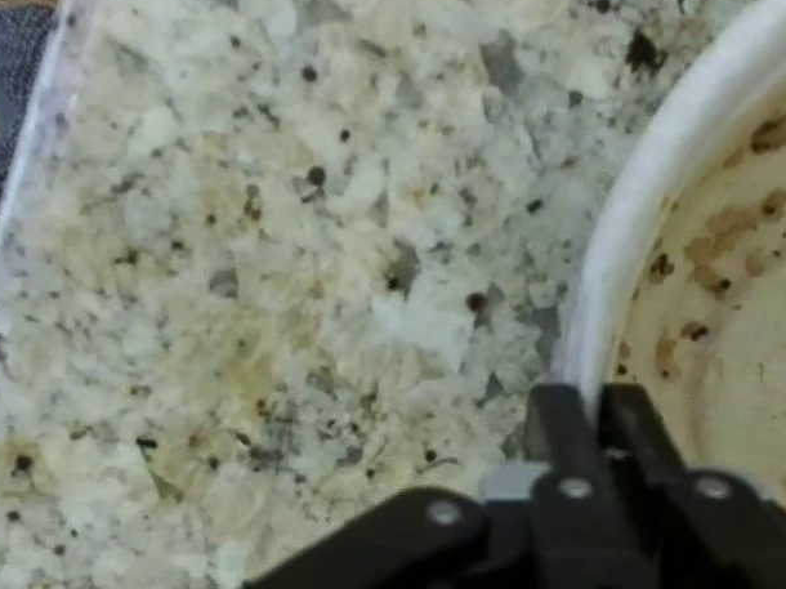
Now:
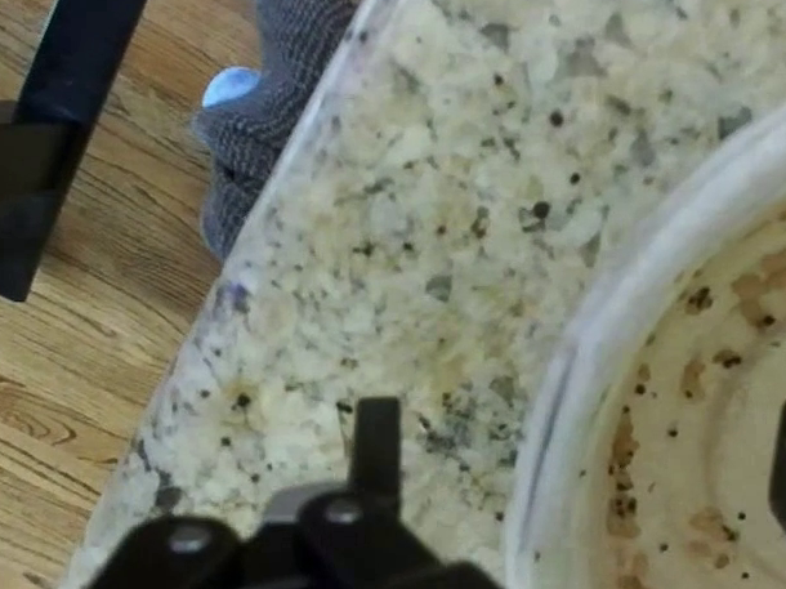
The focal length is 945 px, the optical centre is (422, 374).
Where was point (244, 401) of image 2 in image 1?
[24, 463]
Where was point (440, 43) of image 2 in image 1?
[160, 11]
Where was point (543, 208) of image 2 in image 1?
[318, 173]
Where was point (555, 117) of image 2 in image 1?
[308, 73]
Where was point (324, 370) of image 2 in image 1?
[112, 406]
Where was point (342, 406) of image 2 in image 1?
[143, 442]
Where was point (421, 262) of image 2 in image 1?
[197, 259]
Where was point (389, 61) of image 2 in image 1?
[108, 40]
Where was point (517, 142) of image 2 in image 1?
[272, 106]
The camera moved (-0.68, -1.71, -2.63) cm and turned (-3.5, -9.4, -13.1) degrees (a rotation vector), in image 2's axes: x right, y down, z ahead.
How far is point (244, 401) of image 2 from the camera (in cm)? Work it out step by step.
In image 1: (24, 463)
Lens distortion: small
Without the rotation = (24, 463) rotated by (3.5, 9.4, 13.1) degrees = (193, 332)
Disparity in y = 332 - 401 = -69 px
Pixels from centre = 332 - 374 = -42 px
Depth = (focal length * move down - pixels from centre * move ahead) / disparity = (945 * (-1.71) - (-42) * (-2.63)) / (-69) = (-1615.95 - 110.46) / (-69) = -1726.41 / (-69) = 25.0 cm
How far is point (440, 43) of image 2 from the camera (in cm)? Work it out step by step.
In image 1: (160, 11)
Lens distortion: small
Without the rotation = (160, 11) rotated by (3.5, 9.4, 13.1) degrees = (410, -80)
Disparity in y = -80 - 43 = -123 px
Pixels from centre = -80 - 374 = -454 px
Depth = (focal length * move down - pixels from centre * move ahead) / disparity = (945 * (-1.71) - (-454) * (-2.63)) / (-123) = (-1615.95 - 1194.02) / (-123) = -2809.97 / (-123) = 22.8 cm
